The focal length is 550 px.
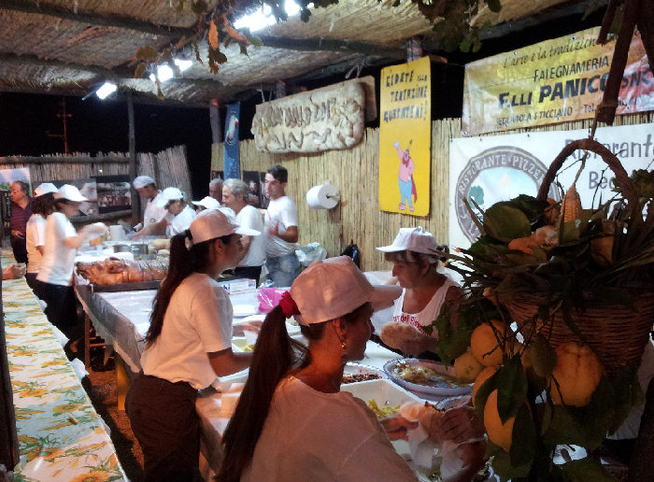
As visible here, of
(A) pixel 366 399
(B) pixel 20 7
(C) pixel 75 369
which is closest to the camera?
(A) pixel 366 399

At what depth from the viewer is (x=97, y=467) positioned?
6.05 feet

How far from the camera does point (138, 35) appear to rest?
5461 millimetres

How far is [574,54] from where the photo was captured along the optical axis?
3775mm

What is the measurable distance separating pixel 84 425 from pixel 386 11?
3.73m

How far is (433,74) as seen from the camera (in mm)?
5293

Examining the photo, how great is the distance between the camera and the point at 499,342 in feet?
3.37

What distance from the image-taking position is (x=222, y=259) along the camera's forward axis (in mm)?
2896

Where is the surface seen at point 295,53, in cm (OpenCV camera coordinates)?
(-35, -207, 605)

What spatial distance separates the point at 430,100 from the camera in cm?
515

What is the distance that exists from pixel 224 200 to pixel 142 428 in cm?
433

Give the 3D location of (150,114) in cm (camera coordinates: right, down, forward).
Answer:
(-351, -252, 1090)

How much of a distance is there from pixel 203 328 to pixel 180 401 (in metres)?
0.38

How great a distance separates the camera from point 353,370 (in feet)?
9.09

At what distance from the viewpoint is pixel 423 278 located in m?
3.23

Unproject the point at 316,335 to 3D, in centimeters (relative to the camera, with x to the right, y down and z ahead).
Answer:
(-3, 29, 169)

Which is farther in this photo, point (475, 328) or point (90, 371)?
point (90, 371)

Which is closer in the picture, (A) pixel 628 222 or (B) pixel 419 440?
(A) pixel 628 222

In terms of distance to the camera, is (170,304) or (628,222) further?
(170,304)

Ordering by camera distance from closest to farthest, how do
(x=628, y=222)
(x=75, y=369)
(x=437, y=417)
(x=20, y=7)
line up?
(x=628, y=222), (x=437, y=417), (x=75, y=369), (x=20, y=7)

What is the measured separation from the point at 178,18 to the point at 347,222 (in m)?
3.15

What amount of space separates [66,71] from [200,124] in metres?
3.92

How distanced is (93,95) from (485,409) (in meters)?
10.4
